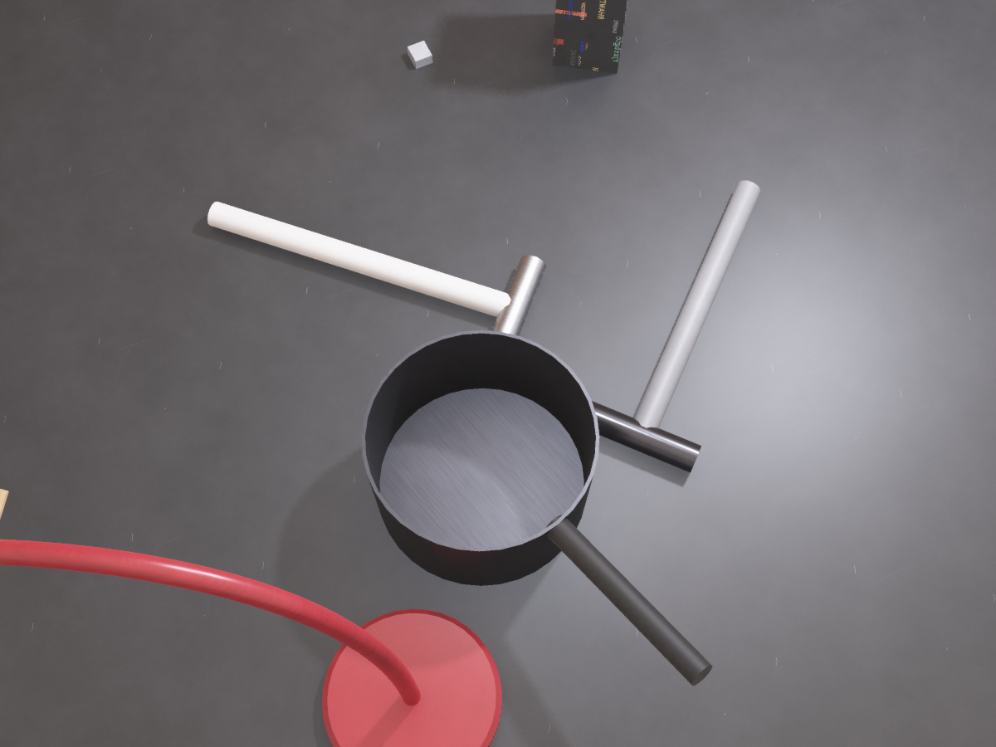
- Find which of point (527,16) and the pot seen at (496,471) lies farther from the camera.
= point (527,16)
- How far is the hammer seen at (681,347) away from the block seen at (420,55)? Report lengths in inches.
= 17.2
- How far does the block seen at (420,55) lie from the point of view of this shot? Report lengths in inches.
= 53.7
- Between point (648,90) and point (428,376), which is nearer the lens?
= point (428,376)
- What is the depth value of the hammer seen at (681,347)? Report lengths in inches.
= 47.4
